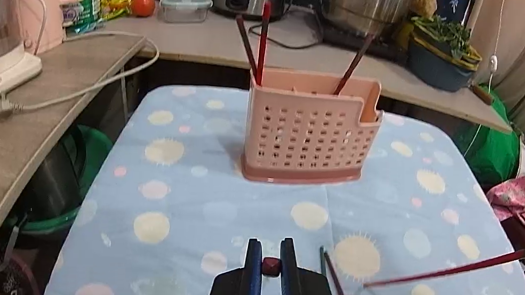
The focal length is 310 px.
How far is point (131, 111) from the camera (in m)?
0.766
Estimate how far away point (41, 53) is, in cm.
50.8
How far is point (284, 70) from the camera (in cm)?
39.6
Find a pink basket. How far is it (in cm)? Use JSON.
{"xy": [307, 134], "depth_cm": 39.6}
